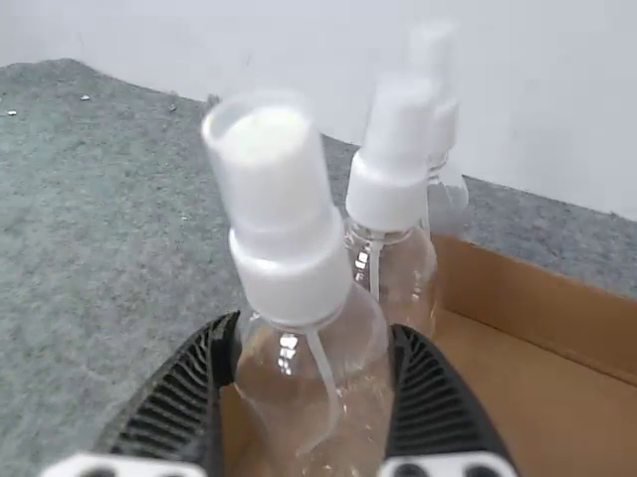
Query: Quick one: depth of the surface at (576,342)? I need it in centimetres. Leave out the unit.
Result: 21
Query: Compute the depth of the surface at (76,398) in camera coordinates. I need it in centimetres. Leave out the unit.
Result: 21
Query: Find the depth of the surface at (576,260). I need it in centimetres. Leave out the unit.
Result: 28
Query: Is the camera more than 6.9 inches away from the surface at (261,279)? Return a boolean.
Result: false
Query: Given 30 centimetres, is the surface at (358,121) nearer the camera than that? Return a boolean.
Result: false
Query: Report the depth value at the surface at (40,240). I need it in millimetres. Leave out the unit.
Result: 299
